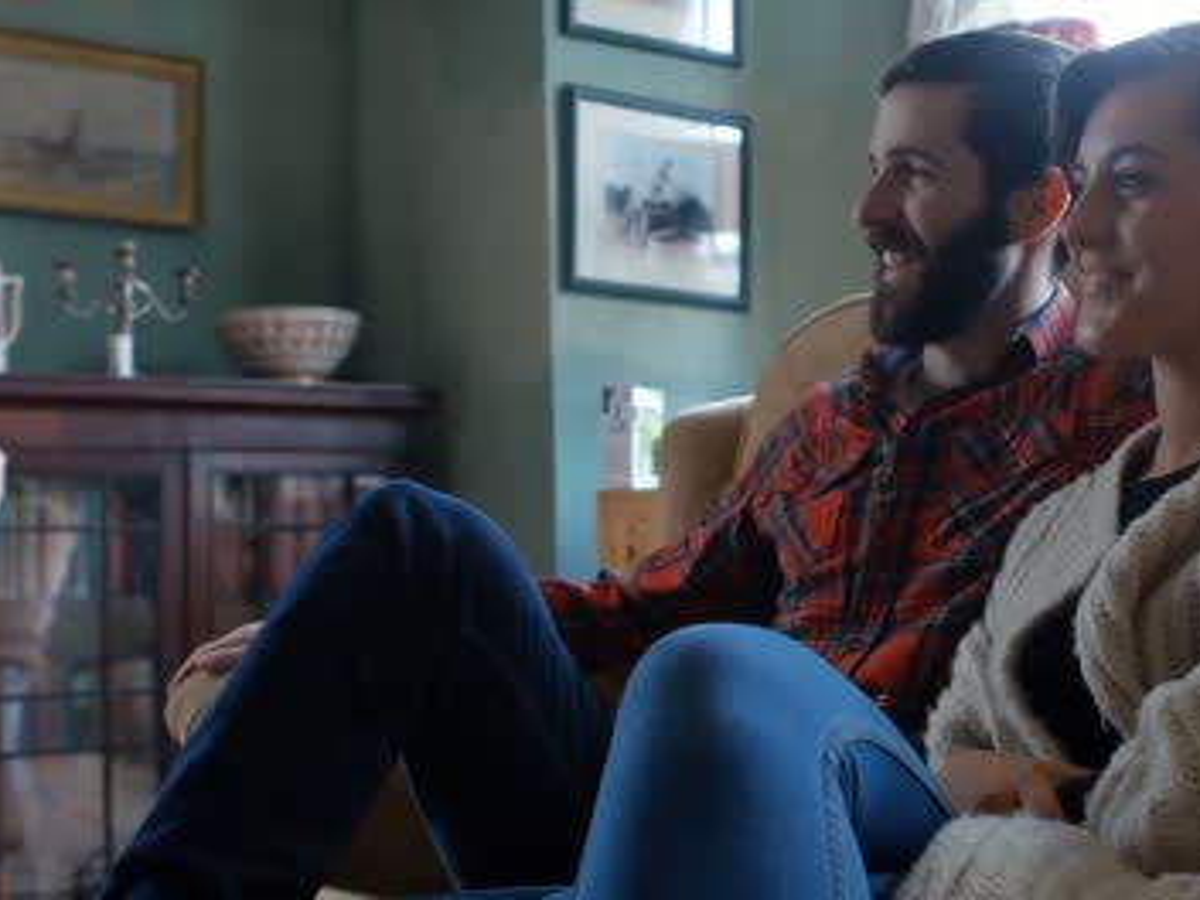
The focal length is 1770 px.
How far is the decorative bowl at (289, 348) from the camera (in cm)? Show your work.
Endpoints: (216, 327), (359, 331)
Actual size ≈ 24.6 cm
Size in the image = sqrt((359 - 216)^2 + (331 - 327)^2) = 143 px
Distance = focal length * actual size / size in the image = 1770 * 24.6 / 143 = 304.5 cm
